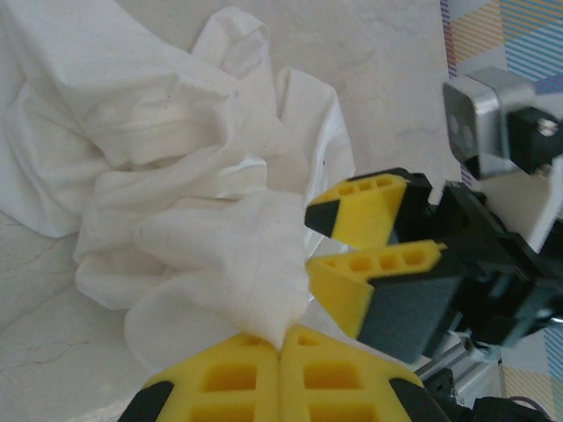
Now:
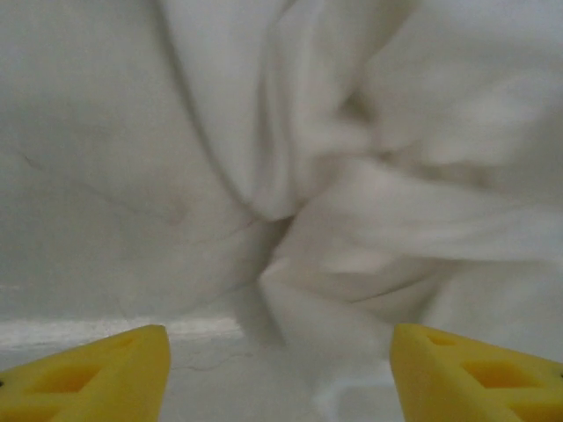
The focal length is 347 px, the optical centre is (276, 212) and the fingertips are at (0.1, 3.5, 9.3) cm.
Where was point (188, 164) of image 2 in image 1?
out of view
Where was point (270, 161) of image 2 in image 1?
[39, 201]
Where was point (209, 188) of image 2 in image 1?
[5, 231]
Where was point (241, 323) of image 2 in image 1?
[71, 319]
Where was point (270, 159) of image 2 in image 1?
[39, 200]
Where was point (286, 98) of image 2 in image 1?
[27, 159]
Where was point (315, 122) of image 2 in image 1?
[65, 165]
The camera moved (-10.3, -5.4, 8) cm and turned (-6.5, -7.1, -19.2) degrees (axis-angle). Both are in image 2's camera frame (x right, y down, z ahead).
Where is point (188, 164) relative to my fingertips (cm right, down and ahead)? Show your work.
Match in image 1: out of view, so can't triangulate
Depth by eye ≈ 14.2 cm
Right of the camera = (x - centre x) × depth / focal length = (188 - 276) × 14.2 / 347 = -3.6 cm
Down from the camera = (y - centre y) × depth / focal length = (164 - 212) × 14.2 / 347 = -2.0 cm
From the fingertips = (right, down, depth) - fingertips = (-3.6, -2.0, 14.2) - (0.1, 3.5, 9.3) = (-3.7, -5.5, 4.9) cm
Would closing now pinch that exact spot? no
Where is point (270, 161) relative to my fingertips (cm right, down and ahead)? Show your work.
Match in image 1: (39, 201)
Lens distortion: small
Without the rotation = (39, 201) rotated by (6.5, 7.1, 19.2) degrees = (114, 97)
Parallax in x = 114 - 270 = -156 px
Pixels from centre = 114 - 276 = -162 px
Depth = (focal length × move right - pixels from centre × move ahead) / parallax = (347 × (-10.3) - (-162) × 8) / (-156) = (-3574.1 - (-1296)) / (-156) = -2278.1 / (-156) = 14.6 cm
Right of the camera = (x - centre x) × depth / focal length = (270 - 276) × 14.6 / 347 = -0.3 cm
Down from the camera = (y - centre y) × depth / focal length = (161 - 212) × 14.6 / 347 = -2.1 cm
From the fingertips = (right, down, depth) - fingertips = (-0.3, -2.1, 14.6) - (0.1, 3.5, 9.3) = (-0.4, -5.6, 5.3) cm
Would closing now pinch that exact spot? no
